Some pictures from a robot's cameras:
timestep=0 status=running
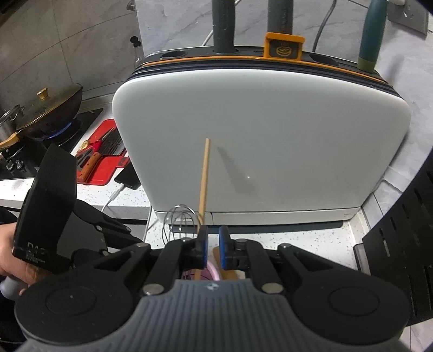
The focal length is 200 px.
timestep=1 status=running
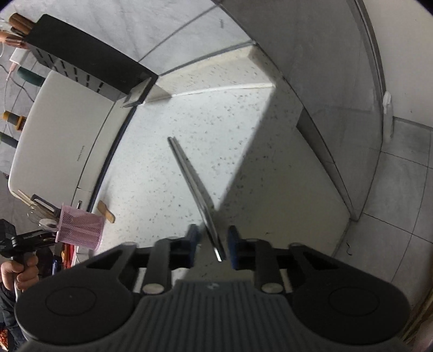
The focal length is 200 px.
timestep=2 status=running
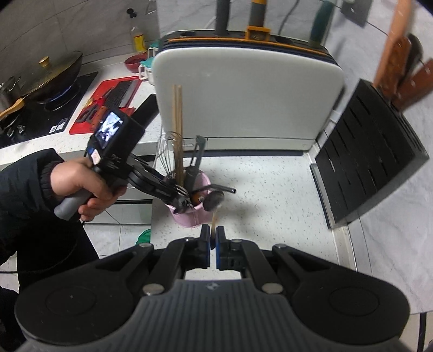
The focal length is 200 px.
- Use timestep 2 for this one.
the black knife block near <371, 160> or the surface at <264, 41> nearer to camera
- the black knife block near <371, 160>
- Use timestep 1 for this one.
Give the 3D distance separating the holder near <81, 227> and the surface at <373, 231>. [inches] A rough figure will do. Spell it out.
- thirty-six inches
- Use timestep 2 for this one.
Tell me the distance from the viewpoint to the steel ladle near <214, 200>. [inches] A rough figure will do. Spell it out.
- thirteen inches
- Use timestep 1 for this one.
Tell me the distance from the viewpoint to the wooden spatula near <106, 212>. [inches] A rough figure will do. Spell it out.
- fifteen inches
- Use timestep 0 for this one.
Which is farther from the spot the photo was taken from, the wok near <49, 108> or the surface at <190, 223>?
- the wok near <49, 108>
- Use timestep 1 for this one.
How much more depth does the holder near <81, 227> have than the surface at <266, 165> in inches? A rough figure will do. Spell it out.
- six inches
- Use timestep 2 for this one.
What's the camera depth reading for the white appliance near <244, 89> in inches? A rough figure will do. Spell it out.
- thirteen inches
